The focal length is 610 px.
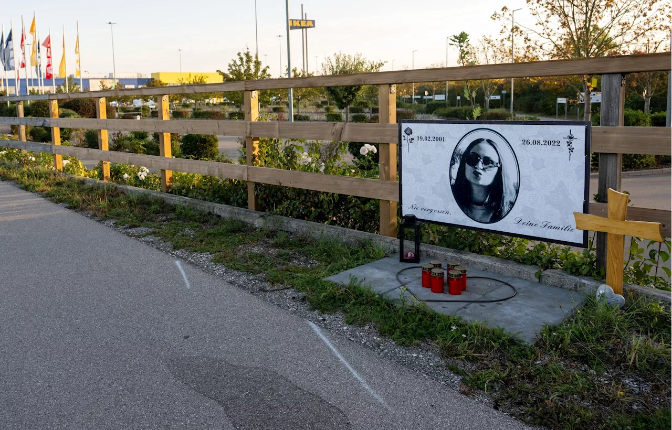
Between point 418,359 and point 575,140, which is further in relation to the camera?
point 575,140

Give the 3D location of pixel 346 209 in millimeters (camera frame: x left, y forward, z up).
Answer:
(-125, 7145, 64)

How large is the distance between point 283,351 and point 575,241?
8.05 feet

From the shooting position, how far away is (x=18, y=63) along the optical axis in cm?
5419

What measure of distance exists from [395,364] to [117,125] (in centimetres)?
865

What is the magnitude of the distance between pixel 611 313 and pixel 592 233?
2.32m

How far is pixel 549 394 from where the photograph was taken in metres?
3.28

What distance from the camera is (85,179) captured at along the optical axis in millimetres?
11477

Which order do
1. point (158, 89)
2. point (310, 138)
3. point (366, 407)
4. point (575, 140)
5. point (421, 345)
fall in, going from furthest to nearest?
point (158, 89), point (310, 138), point (575, 140), point (421, 345), point (366, 407)

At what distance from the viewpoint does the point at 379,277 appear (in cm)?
529

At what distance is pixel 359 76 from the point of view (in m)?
6.20

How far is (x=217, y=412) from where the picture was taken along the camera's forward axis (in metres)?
3.24

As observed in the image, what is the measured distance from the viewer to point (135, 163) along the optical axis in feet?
33.9

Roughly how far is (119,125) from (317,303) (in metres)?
7.40

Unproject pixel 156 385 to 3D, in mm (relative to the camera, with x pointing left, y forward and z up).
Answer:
(1035, 3549, -984)

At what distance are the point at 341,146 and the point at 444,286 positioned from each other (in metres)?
2.77

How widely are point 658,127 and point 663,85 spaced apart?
105ft

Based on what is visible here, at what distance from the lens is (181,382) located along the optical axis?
3.58 m

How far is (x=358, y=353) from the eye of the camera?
155 inches

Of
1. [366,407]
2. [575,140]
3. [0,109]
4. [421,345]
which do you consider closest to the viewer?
[366,407]

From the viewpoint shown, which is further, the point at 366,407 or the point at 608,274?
the point at 608,274

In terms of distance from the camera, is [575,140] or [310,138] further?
[310,138]

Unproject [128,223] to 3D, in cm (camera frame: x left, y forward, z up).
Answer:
(273, 808, -11)
